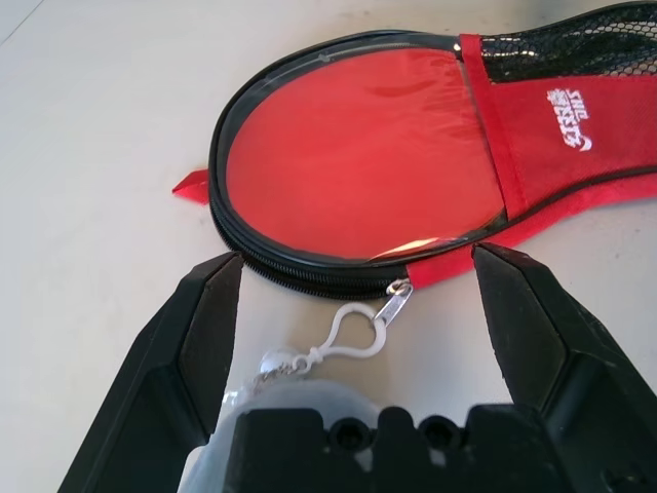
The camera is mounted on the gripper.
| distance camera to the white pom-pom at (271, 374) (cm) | 19.1 |
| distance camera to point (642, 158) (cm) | 20.1 |
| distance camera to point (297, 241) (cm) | 22.0 |
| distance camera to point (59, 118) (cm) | 32.0 |
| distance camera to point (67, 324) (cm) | 22.6 |
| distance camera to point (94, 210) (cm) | 26.5 |
